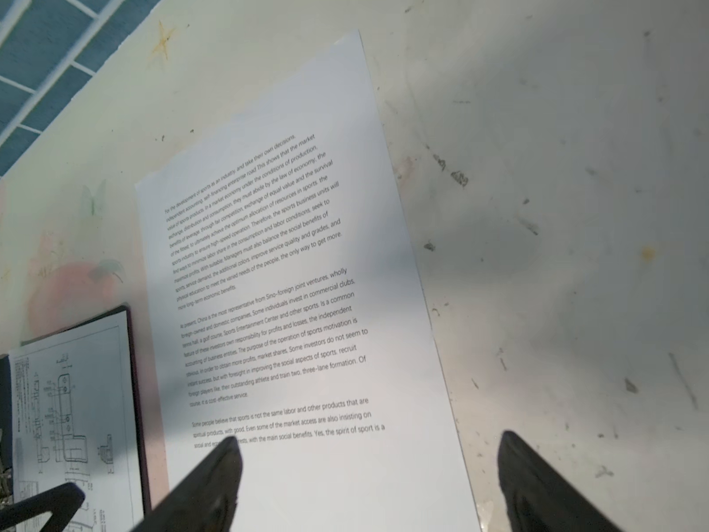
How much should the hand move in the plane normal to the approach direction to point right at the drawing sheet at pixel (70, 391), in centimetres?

Move the gripper 26.3 centimetres to the left and 11.8 centimetres down.

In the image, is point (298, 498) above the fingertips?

No.

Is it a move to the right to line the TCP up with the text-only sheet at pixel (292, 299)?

No

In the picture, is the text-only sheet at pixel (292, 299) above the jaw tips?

Yes.

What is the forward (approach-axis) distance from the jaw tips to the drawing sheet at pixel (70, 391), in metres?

0.137 metres more.

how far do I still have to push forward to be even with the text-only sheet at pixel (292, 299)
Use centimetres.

Still 8.9 centimetres.

